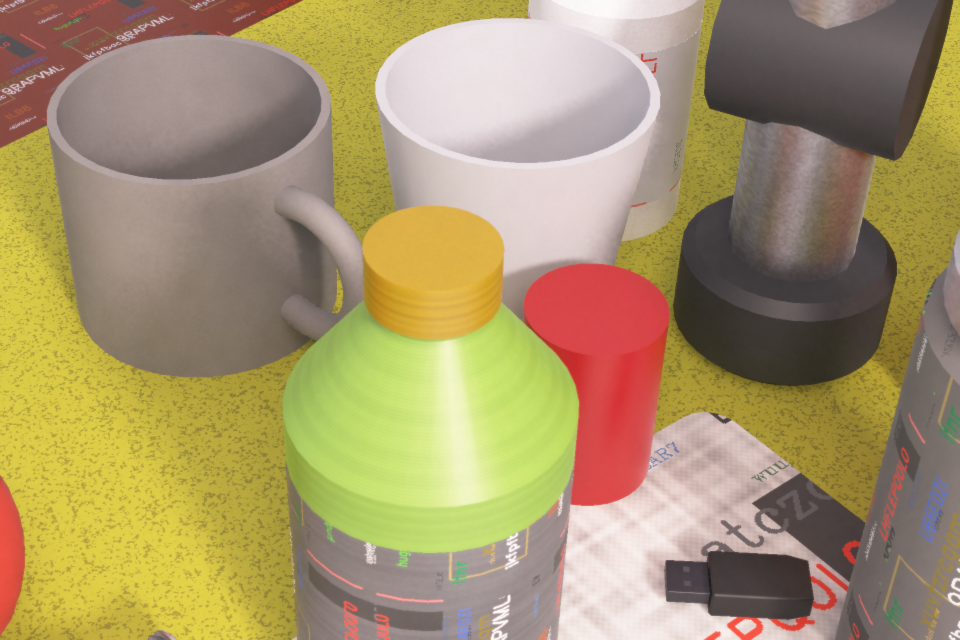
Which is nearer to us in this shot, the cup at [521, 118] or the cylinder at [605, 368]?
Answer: The cylinder
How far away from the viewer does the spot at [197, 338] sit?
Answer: Approx. 0.512 meters
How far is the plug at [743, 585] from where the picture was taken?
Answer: Approx. 0.445 meters
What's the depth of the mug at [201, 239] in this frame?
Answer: Approx. 0.488 meters
